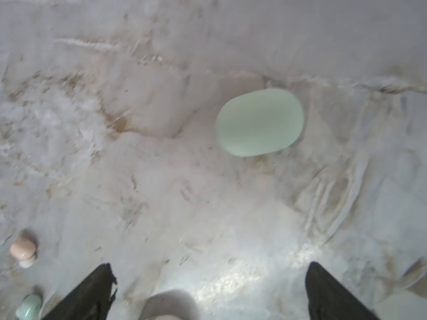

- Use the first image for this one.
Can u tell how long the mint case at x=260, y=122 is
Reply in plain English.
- The longest side of the mint case at x=260, y=122 is approximately 6.0 centimeters.
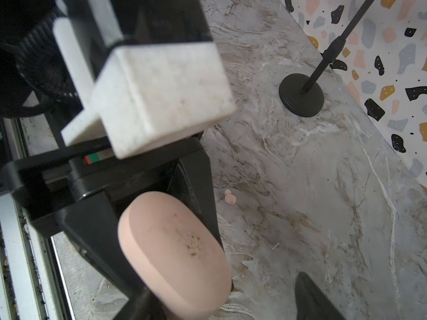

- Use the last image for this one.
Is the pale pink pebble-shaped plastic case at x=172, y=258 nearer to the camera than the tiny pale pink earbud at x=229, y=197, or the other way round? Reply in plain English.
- For the tiny pale pink earbud at x=229, y=197 versus the pale pink pebble-shaped plastic case at x=172, y=258, closer to the camera is the pale pink pebble-shaped plastic case.
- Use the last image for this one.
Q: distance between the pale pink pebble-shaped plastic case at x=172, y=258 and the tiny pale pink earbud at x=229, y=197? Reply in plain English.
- The Euclidean distance from the pale pink pebble-shaped plastic case at x=172, y=258 to the tiny pale pink earbud at x=229, y=197 measures 30.1 centimeters.
